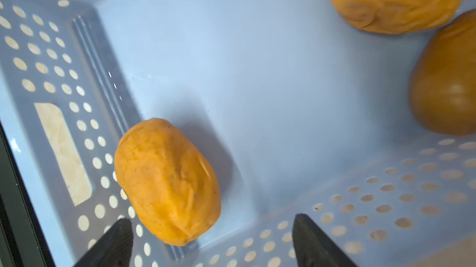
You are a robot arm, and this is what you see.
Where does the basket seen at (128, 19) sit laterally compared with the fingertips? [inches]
3.2 inches left

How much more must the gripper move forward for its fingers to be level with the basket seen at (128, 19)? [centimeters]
15.5 centimeters

